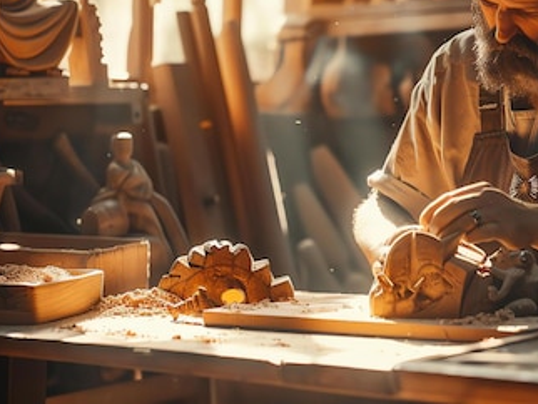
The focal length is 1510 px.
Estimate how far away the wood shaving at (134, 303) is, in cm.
373.4
